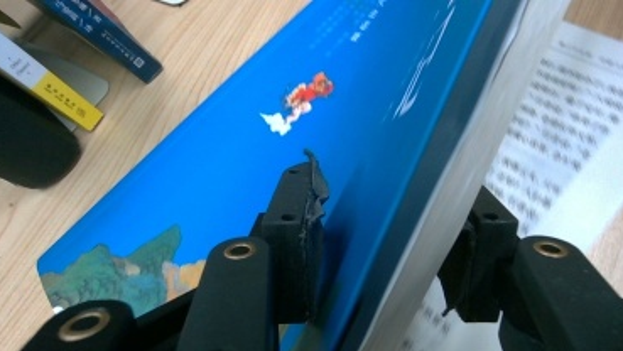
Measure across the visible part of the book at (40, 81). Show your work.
Actual size ≈ 1.5 cm
Edges: (31, 94), (48, 71)
Size in pixels = √((48 − 31)² + (94 − 71)²) = 29 px
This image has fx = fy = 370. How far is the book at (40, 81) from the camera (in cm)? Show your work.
Depth = focal length × actual size ÷ size in pixels = 370 × 1.5 ÷ 29 = 19.1 cm
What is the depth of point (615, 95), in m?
0.168
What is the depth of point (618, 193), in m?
0.151
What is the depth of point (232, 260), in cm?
7.2
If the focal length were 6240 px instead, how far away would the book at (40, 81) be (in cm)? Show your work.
Depth = focal length × actual size ÷ size in pixels = 6240 × 1.5 ÷ 29 = 322.8 cm
